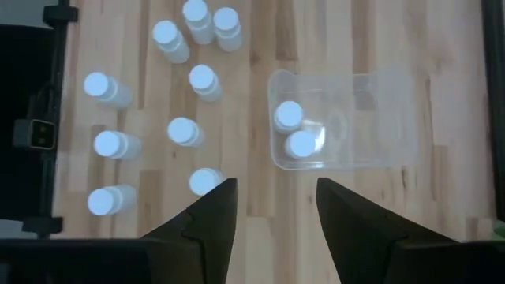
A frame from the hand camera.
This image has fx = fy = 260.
Operator: Which vertical direction, in this photo, should the gripper move to put distance between itself and the bottle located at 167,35?
Robot: down
Operator: Should the bottle go down or up in the frame in order to reach the cap located at 181,130?
Robot: down
Operator: Does a 10 inches forward stroke of the gripper carry the fingertips past the bottle?
Robot: no
Operator: Is the end effector's horizontal position to the right of the bottle?
Robot: yes
Operator: Would the fingertips stop short of being level with the cap located at 181,130 if the gripper moved 23 inches the way it points?
Robot: no
Operator: With the cap located at 181,130 held fixed, is a leftward move what the gripper needs to line up with it?
Robot: yes
